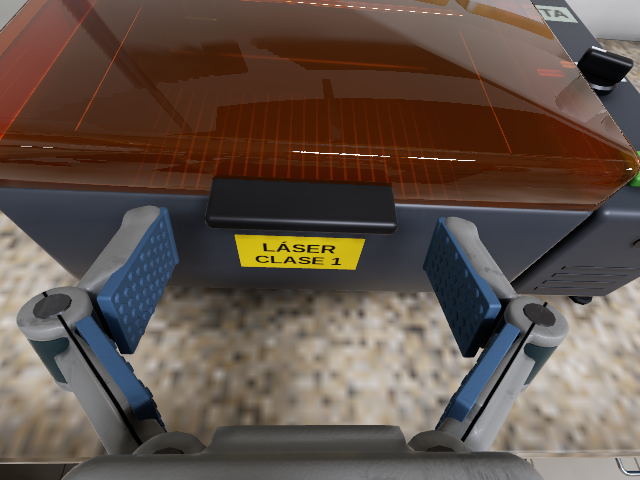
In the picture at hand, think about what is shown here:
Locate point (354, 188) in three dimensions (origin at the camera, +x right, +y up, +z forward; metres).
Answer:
(0.015, 0.022, 0.156)

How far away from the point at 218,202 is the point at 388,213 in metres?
0.070

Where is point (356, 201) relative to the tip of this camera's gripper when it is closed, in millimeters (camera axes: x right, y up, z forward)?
(21, 15, 16)

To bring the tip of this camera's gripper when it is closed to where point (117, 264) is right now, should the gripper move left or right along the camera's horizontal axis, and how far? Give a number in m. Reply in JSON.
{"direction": "left", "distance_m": 0.050}

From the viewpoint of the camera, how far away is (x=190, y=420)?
20.9cm

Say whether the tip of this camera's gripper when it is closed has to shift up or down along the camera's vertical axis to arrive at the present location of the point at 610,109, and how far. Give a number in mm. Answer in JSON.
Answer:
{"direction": "up", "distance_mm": 82}

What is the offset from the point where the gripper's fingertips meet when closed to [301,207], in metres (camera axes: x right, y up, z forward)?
(-0.002, 0.013, 0.012)

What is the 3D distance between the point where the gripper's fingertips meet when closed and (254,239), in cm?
6.4

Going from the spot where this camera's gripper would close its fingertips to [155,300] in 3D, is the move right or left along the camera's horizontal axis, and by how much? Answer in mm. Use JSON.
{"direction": "left", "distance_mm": 49}

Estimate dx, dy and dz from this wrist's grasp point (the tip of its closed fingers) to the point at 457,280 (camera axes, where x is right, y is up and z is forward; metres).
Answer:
(0.050, -0.014, -0.020)

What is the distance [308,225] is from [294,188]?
0.019 meters

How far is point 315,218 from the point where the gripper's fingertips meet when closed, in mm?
13

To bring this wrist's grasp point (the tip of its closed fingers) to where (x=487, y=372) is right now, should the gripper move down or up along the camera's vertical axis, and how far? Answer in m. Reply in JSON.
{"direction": "down", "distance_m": 0.031}

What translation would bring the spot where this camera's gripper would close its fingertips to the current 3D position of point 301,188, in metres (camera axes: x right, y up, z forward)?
(-0.002, 0.021, 0.018)

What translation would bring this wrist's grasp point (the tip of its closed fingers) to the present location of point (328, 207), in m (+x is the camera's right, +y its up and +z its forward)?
(0.009, 0.013, 0.013)

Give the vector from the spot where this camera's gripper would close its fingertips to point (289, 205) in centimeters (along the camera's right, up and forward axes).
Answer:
(-0.7, 1.3, 1.2)

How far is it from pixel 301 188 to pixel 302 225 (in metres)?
0.018

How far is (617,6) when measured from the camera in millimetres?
468

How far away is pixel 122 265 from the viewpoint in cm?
10.0

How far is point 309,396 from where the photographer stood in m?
0.221
